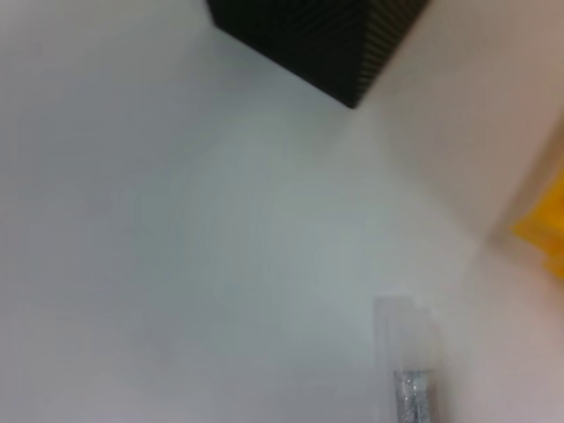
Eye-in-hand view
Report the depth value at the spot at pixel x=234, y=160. 21.3 cm.
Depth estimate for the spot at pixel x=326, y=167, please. 21.0 cm.
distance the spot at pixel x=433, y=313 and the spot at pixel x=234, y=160 9.5 cm.
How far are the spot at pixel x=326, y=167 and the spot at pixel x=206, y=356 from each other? 8.5 cm.
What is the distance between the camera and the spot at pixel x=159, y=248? 20.6 cm.
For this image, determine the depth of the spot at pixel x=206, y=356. 19.6 cm.
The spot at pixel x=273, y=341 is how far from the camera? 19.6 cm.
